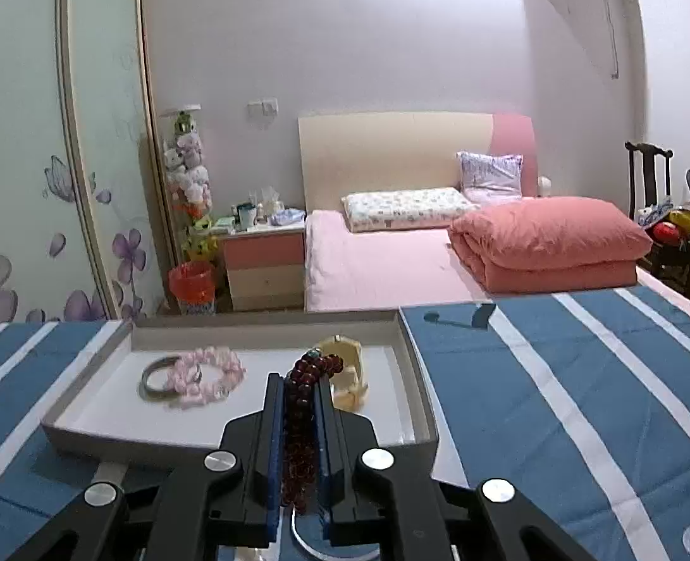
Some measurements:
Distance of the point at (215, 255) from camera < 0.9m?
Nope.
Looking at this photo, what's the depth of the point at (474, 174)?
2.129m.
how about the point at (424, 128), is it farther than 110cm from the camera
Yep.
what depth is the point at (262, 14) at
1.870m.
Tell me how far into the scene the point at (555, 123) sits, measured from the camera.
2.204m.
